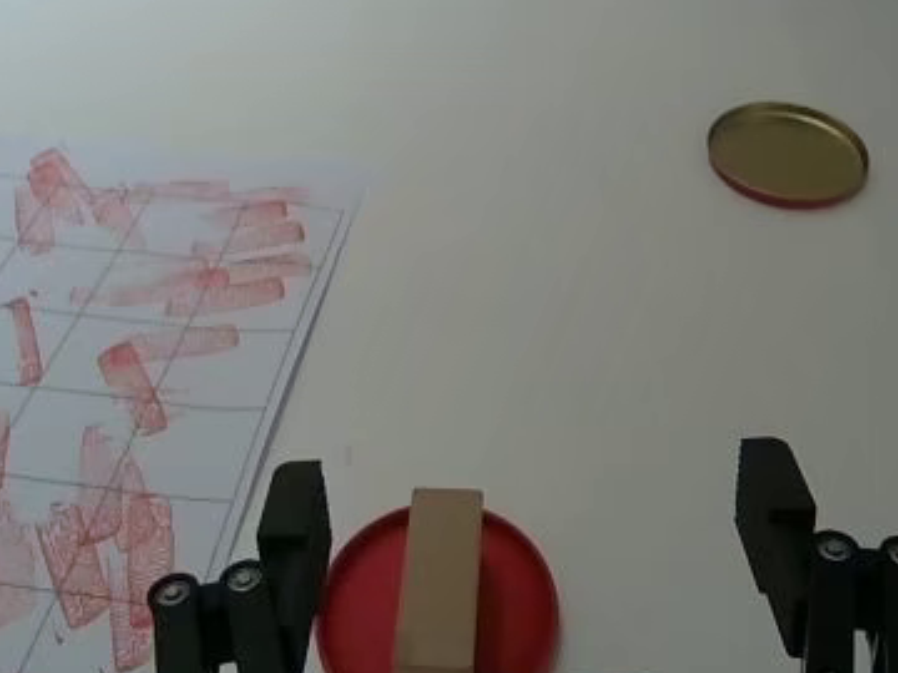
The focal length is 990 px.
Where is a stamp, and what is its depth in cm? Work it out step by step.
Position in the image: (445, 589)
Endpoints: (400, 596), (477, 600)
Span in pixels = sqrt((477 - 400)^2 + (600 - 596)^2) = 77 px
Actual span: about 1.8 cm
Depth = focal length * actual span / span in pixels = 990 * 1.8 / 77 = 23.1 cm
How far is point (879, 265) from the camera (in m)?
0.372
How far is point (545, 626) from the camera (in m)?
0.267
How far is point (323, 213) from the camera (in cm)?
38.3
